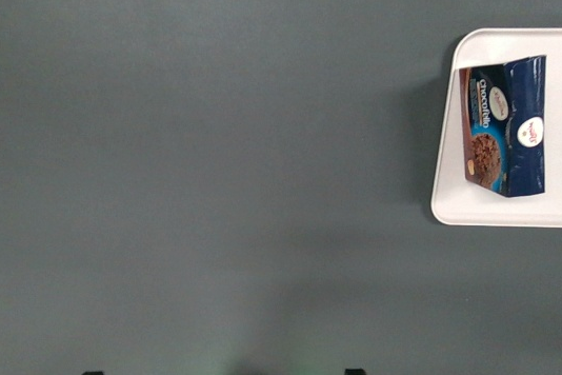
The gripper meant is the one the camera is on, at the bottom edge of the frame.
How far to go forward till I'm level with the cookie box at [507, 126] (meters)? 0.29 m
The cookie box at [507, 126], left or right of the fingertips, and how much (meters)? Right: 0.29 m
